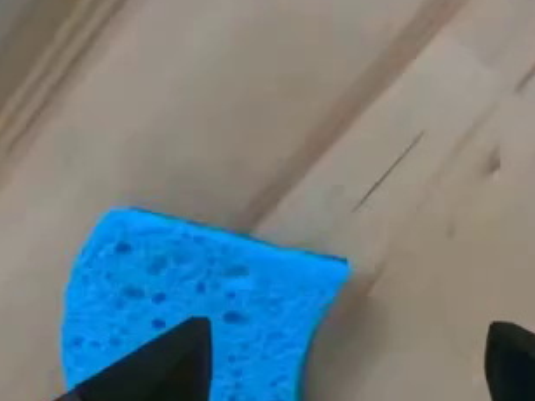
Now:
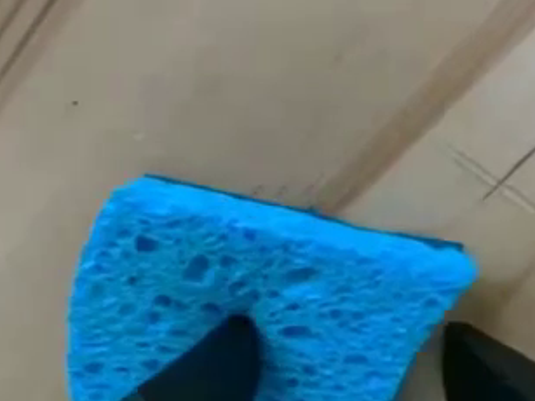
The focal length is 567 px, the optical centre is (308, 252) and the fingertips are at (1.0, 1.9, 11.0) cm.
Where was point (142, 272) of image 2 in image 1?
[117, 268]
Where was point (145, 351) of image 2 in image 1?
[112, 330]
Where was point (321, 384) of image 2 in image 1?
[251, 356]
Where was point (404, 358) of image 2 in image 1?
[307, 333]
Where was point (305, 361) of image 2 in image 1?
[241, 340]
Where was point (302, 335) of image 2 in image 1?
[238, 318]
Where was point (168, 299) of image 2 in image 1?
[134, 289]
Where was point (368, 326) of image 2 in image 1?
[282, 310]
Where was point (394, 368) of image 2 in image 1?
[300, 340]
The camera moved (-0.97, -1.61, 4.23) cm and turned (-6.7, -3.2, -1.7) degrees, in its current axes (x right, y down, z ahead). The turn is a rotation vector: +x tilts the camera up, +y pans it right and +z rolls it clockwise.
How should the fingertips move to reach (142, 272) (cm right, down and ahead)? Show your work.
Same point in image 1: (117, 268)
Lens distortion: small
Corrected for the turn = (117, 268) rotated by (6.7, 3.2, 1.7) degrees = (152, 197)
Disparity in y = 197 - 272 = -75 px
Pixels from centre = 197 - 252 = -55 px
Depth = (focal length × move down - pixels from centre × move ahead) / disparity = (567 × (-1.61) - (-55) × 4.23) / (-75) = (-912.87 - (-232.65)) / (-75) = -680.22 / (-75) = 9.1 cm
Right of the camera = (x - centre x) × depth / focal length = (142 - 308) × 9.1 / 567 = -2.7 cm
Down from the camera = (y - centre y) × depth / focal length = (272 - 252) × 9.1 / 567 = 0.3 cm
Offset = (right, down, depth) - fingertips = (-2.7, 0.3, 9.1) - (1.0, 1.9, 11.0) = (-3.7, -1.6, -1.9) cm
Between the fingers? no
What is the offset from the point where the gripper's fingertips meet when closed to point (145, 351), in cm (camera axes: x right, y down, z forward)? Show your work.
Same point in image 1: (112, 330)
Lens distortion: small
Corrected for the turn = (112, 330) rotated by (6.7, 3.2, 1.7) degrees = (147, 257)
Disparity in y = 257 - 351 = -94 px
Pixels from centre = 257 - 252 = 5 px
Depth = (focal length × move down - pixels from centre × move ahead) / disparity = (567 × (-1.61) - 5 × 4.23) / (-94) = (-912.87 - 21.15) / (-94) = -934.02 / (-94) = 9.9 cm
Right of the camera = (x - centre x) × depth / focal length = (145 - 308) × 9.9 / 567 = -2.8 cm
Down from the camera = (y - centre y) × depth / focal length = (351 - 252) × 9.9 / 567 = 1.7 cm
Offset = (right, down, depth) - fingertips = (-2.8, 1.7, 9.9) - (1.0, 1.9, 11.0) = (-3.8, -0.2, -1.1) cm
Between the fingers? maybe
